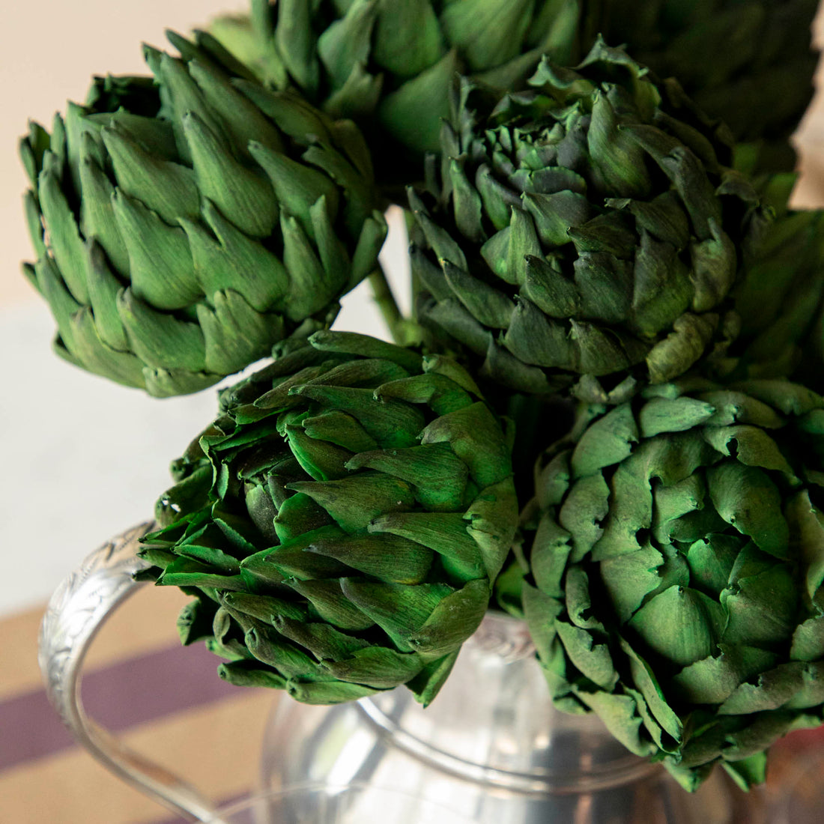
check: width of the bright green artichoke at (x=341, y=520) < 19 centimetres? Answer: yes
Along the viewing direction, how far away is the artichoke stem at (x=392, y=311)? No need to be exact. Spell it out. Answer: forty-six centimetres
